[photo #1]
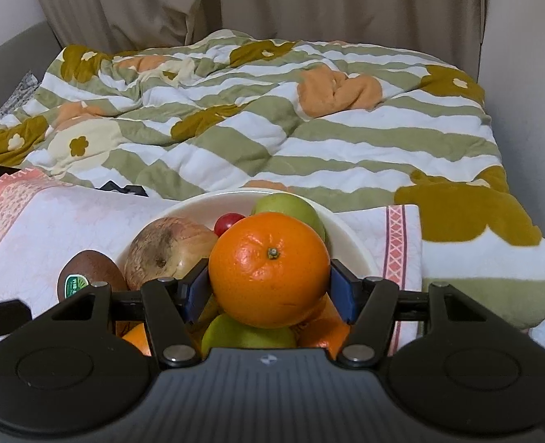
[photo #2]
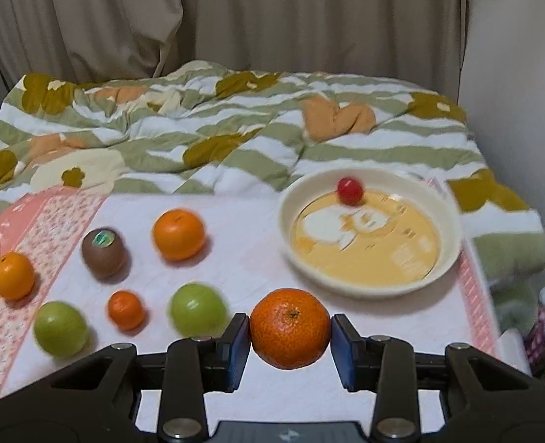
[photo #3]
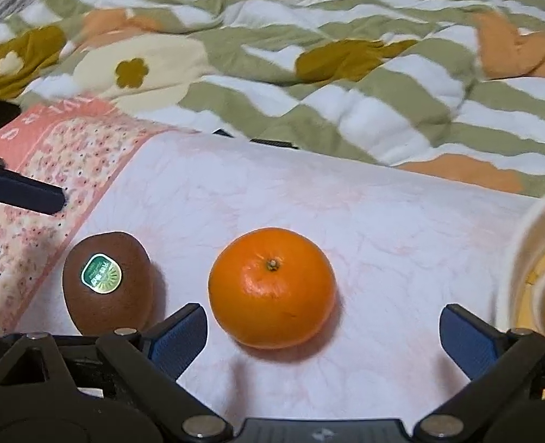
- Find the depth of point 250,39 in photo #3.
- 70.6 centimetres
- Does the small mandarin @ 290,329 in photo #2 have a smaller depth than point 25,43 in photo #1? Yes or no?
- yes
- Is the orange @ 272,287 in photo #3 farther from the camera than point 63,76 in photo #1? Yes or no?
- no
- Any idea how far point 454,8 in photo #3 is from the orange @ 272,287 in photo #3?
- 84.2 centimetres
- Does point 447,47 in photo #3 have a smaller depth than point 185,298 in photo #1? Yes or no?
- no
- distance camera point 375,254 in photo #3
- 22.1 centimetres
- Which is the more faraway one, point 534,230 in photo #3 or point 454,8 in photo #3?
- point 454,8 in photo #3
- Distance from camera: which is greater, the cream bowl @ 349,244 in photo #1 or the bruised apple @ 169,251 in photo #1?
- the cream bowl
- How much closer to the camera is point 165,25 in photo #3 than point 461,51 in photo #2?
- 38.9 centimetres
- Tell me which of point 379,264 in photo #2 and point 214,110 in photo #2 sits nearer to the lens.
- point 379,264 in photo #2
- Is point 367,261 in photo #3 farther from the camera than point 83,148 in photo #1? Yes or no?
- no
